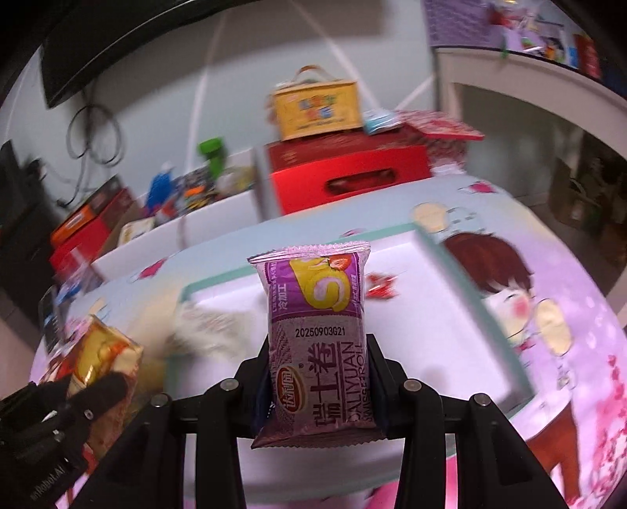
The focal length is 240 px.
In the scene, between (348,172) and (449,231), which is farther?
(348,172)

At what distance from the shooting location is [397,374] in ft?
0.28

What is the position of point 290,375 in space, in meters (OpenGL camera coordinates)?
(-0.010, -0.037, -0.086)

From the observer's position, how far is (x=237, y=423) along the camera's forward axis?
0.07 meters

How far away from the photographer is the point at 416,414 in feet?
0.20

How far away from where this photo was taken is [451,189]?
1.115 feet

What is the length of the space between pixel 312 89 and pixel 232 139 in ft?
0.87

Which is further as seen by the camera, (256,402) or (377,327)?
(377,327)

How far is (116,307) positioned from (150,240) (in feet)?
0.47

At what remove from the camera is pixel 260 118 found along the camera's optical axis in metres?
0.54

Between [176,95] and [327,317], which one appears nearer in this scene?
[327,317]

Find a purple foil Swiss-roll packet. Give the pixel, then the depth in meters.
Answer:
[319,341], 0.090 meters

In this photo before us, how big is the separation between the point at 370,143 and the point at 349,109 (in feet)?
0.43

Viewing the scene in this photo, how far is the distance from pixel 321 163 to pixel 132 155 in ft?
1.91

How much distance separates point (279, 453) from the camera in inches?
5.93

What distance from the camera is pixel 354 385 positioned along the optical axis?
0.274ft

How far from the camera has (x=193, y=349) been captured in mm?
197

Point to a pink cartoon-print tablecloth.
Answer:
(588, 313)

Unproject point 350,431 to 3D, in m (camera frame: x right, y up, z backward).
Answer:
(0.013, -0.059, -0.078)
